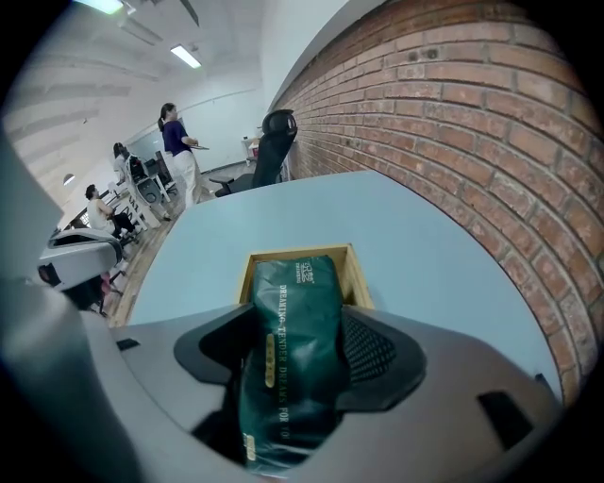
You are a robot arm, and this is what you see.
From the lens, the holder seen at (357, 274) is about 12.9 centimetres away.
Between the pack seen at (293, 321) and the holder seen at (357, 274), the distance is 7.7 centimetres.
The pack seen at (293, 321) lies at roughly 8.3 centimetres from the camera.
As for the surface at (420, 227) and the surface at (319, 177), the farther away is the surface at (319, 177).
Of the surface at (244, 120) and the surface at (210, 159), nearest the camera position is the surface at (244, 120).
